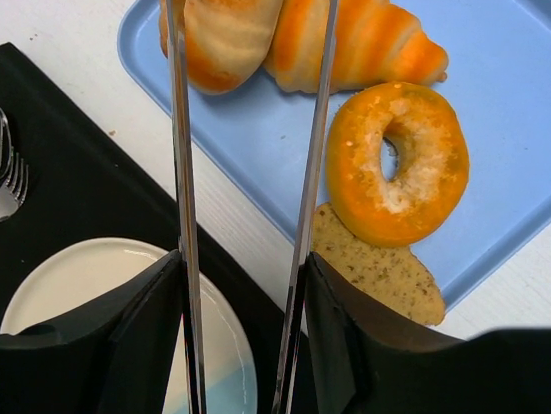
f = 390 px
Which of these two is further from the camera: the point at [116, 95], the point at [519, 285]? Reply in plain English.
Looking at the point at [116, 95] and the point at [519, 285], the one further back is the point at [116, 95].

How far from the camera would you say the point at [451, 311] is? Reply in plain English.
In this image, the depth of the point at [451, 311] is roughly 26.1 cm.

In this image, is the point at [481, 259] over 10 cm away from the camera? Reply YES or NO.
YES

